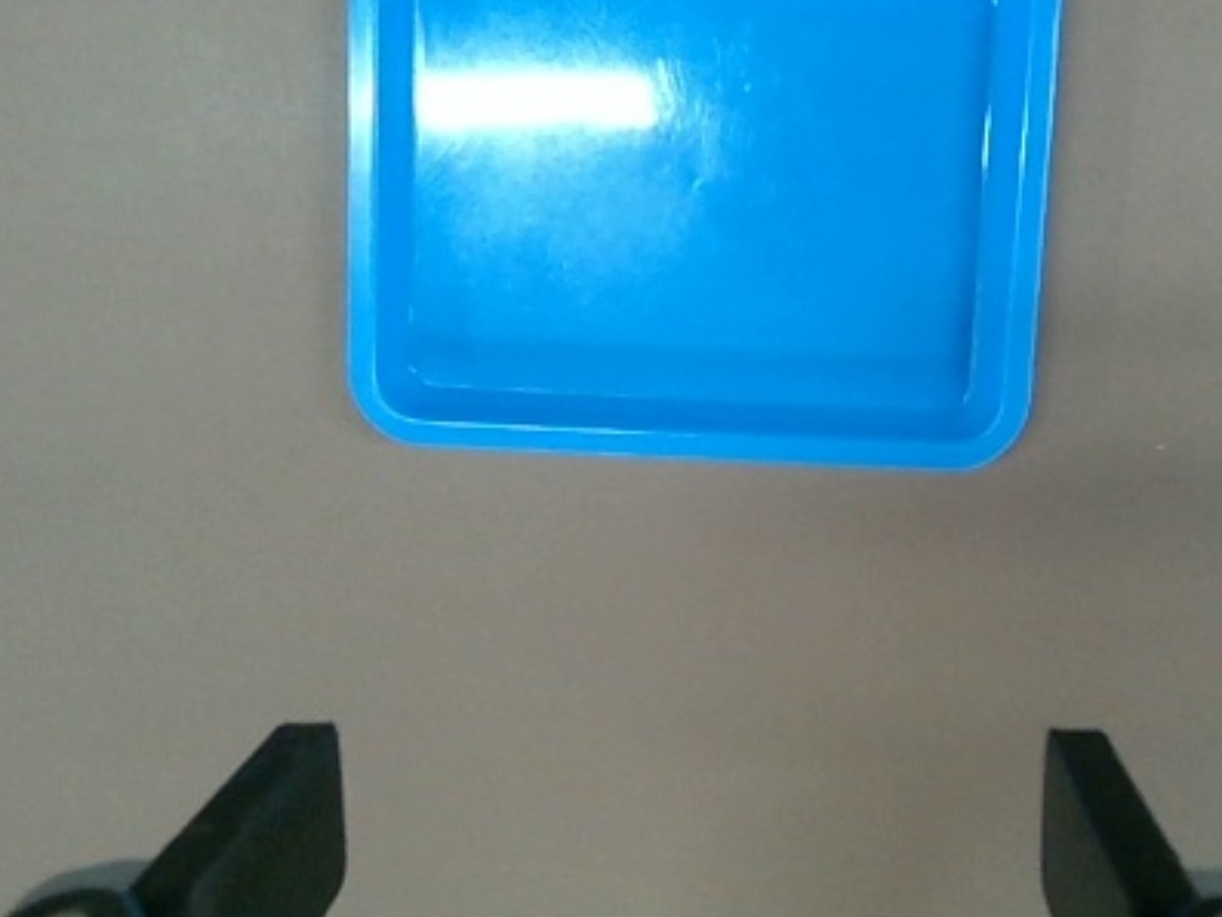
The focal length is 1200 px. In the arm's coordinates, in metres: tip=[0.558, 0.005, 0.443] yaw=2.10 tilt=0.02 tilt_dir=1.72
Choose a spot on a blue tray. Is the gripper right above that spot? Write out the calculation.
Blue tray: pixel (697, 426)
Where the gripper would land: (733, 384)
Error right in the image: about -0.018 m
Error up in the image: about -0.019 m
Image right, in the arm's axes = (cos(yaw), sin(yaw)) = (cos(2.10), sin(2.10)) = (-0.505, 0.863)
Image up, in the arm's axes = (-sin(yaw), cos(yaw)) = (-0.863, -0.505)
Move = error right * image right + error up * image up = -0.018 * (-0.505, 0.863) + (-0.019) * (-0.863, -0.505) = (0.025, -0.006) m
Goal = tip + move = (0.558, 0.005) + (0.025, -0.006) = (0.583, -0.001) m
Distance to move = sqrt(0.025^2 + (-0.006)^2) = 0.026 m
Lined up (within 0.02 m)? 0.026 >= 0.02, so no
